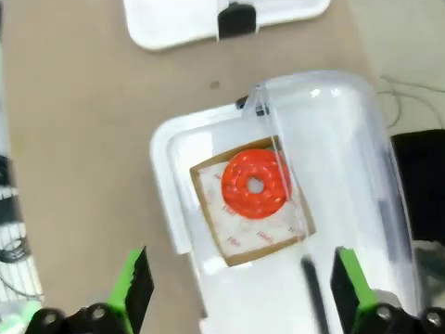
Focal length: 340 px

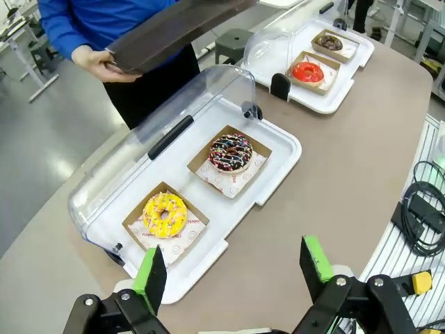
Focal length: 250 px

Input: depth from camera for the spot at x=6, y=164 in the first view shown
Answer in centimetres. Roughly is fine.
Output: 62 centimetres.
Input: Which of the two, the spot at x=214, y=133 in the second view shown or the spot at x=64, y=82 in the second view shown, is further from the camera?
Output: The spot at x=64, y=82 in the second view shown.
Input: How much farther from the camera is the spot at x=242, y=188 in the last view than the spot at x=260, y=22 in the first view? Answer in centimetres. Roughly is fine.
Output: 8 centimetres.
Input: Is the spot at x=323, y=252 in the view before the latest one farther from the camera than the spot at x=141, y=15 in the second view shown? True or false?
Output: False.
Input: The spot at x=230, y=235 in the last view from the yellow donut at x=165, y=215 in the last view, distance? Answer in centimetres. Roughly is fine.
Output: 14 centimetres.
